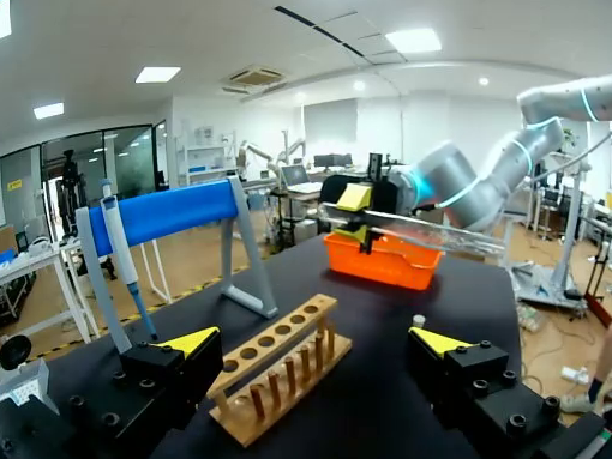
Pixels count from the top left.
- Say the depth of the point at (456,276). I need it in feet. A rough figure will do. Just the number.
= 2
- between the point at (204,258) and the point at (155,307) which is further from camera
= point at (204,258)
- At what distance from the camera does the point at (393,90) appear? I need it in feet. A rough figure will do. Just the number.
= 15
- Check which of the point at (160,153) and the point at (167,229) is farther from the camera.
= point at (160,153)
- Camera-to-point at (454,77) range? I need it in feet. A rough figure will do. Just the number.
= 10
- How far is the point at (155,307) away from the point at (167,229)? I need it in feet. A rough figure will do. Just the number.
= 6
